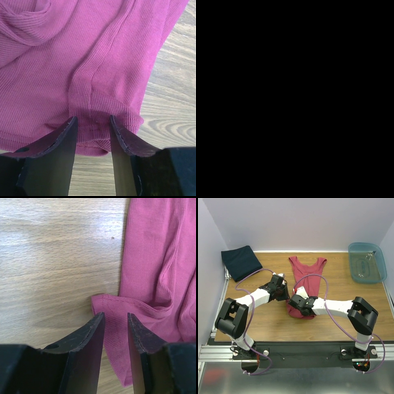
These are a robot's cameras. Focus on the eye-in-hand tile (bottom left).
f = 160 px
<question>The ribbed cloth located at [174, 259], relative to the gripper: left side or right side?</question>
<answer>I'm going with right.</answer>
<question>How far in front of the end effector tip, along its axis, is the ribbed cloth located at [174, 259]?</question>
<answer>Something like 0.073 metres.</answer>
